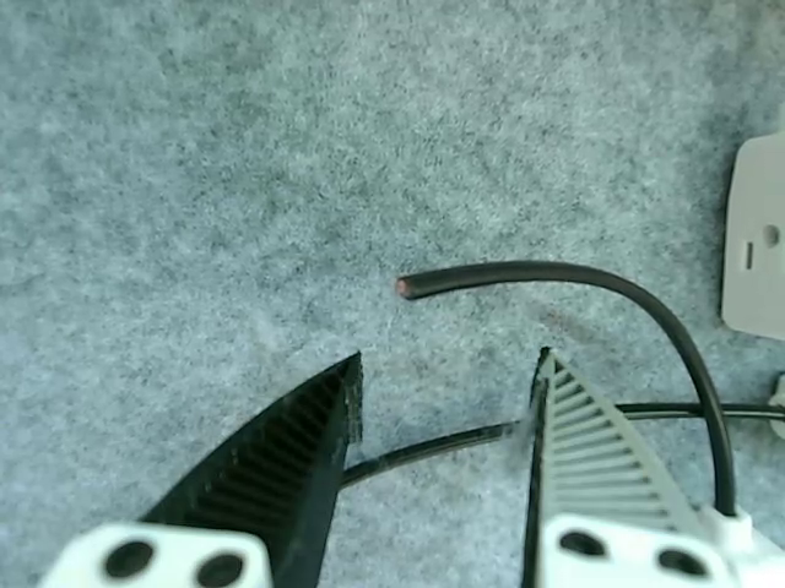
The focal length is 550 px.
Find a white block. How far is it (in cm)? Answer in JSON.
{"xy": [756, 239], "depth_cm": 13.4}
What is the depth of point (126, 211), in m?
0.13
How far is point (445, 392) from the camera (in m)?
0.14
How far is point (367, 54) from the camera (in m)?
0.13
